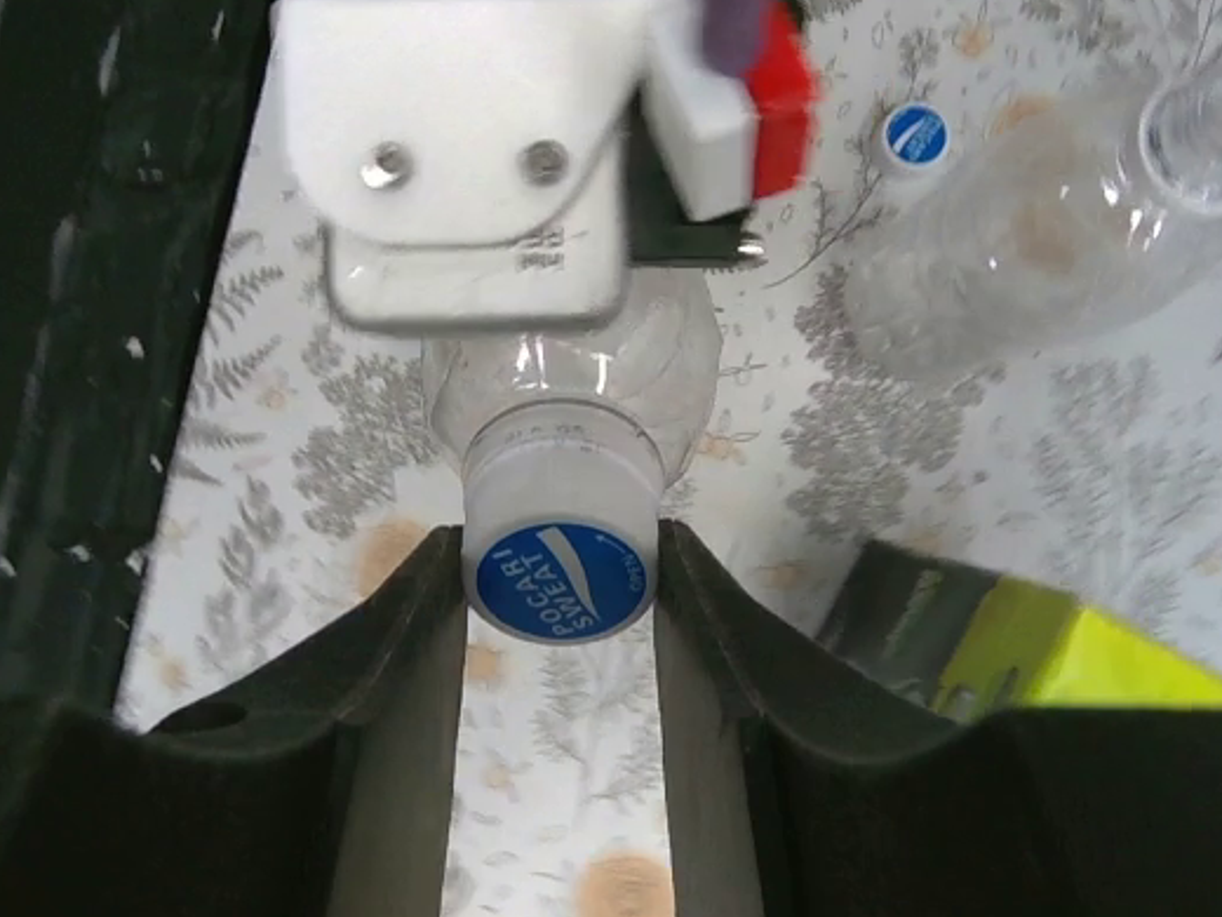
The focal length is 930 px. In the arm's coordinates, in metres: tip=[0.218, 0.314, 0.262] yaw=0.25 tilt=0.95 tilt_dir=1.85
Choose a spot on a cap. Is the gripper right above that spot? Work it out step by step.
Cap: pixel (562, 476)
Where the gripper would land: (590, 516)
Offset right in the image ≈ 0.001 m
Offset up in the image ≈ 0.010 m
Image right, in the arm's axes = (cos(yaw), sin(yaw)) = (cos(0.25), sin(0.25)) = (0.969, 0.247)
Image up, in the arm's axes = (-sin(yaw), cos(yaw)) = (-0.247, 0.969)
Move = offset right · image right + offset up · image up = 0.001 · (0.969, 0.247) + 0.010 · (-0.247, 0.969) = (-0.002, 0.010) m
New position = tip + move = (0.218, 0.314) + (-0.002, 0.010) = (0.216, 0.324) m
Distance to move = √((-0.002)² + 0.010²) = 0.010 m
Lined up (within 0.02 m)? 0.010 < 0.02, so yes
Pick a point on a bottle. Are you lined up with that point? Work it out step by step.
Bottle: pixel (1091, 215)
Where the gripper would land: (590, 516)
Offset right in the image ≈ 0.122 m
Offset up in the image ≈ 0.075 m
Image right, in the arm's axes = (cos(yaw), sin(yaw)) = (cos(0.25), sin(0.25)) = (0.969, 0.247)
Image up, in the arm's axes = (-sin(yaw), cos(yaw)) = (-0.247, 0.969)
Move = offset right · image right + offset up · image up = 0.122 · (0.969, 0.247) + 0.075 · (-0.247, 0.969) = (0.100, 0.103) m
New position = tip + move = (0.218, 0.314) + (0.100, 0.103) = (0.318, 0.417) m
Distance to move = √(0.100² + 0.103²) = 0.144 m
Lined up (within 0.02 m)? 0.144 ≥ 0.02, so no
